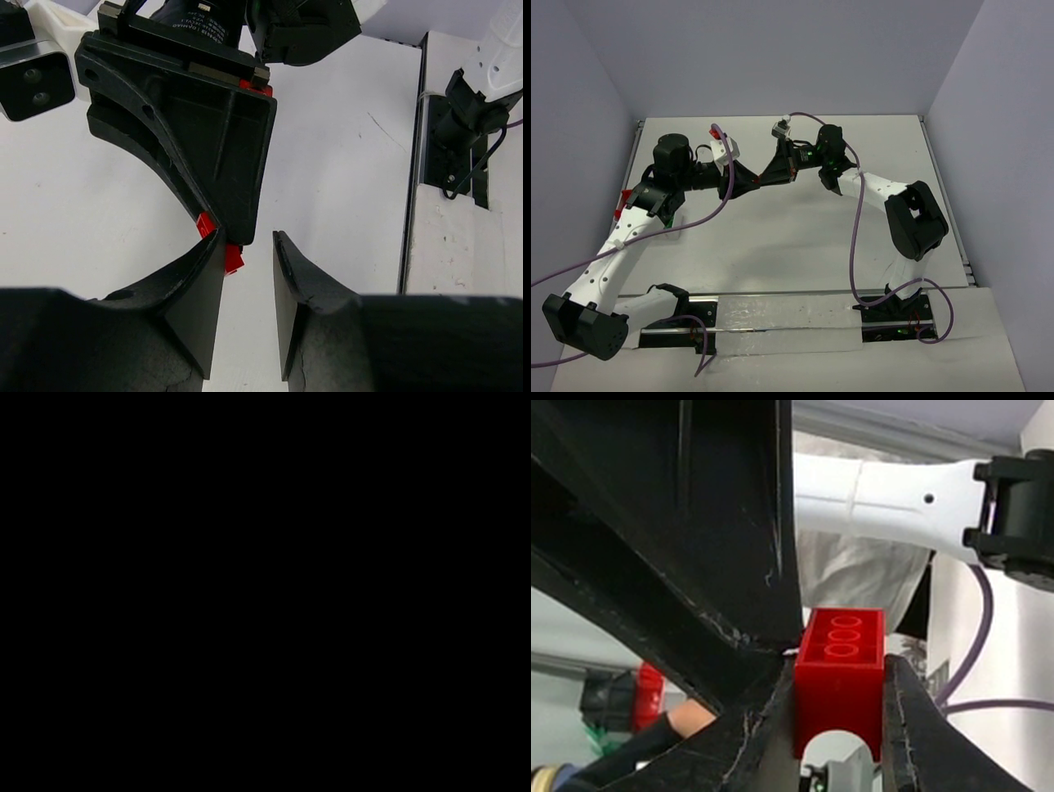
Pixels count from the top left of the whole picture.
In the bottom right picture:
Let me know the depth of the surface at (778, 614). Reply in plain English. 0.142 m, roughly.
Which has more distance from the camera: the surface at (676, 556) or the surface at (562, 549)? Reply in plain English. I'd go with the surface at (562, 549).
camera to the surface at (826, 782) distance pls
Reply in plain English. The depth is 1.153 m.
